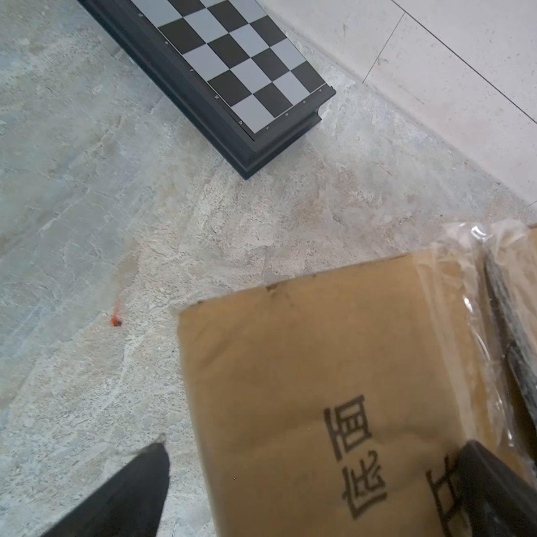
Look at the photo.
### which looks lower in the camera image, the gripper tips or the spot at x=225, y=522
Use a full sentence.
The spot at x=225, y=522 is lower in the camera image.

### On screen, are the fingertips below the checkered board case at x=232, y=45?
Yes.

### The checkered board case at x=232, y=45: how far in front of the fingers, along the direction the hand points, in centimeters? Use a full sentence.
Depth-wise, along the approach, the checkered board case lies in front of the fingers by 27.5 cm.

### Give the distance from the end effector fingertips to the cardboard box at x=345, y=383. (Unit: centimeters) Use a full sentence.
The cardboard box at x=345, y=383 is located 3.2 cm from the end effector's fingertips.

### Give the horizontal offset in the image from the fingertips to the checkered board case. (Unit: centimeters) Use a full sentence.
Relative to the jaws, the side-to-side position of the checkered board case is 6.9 cm left.

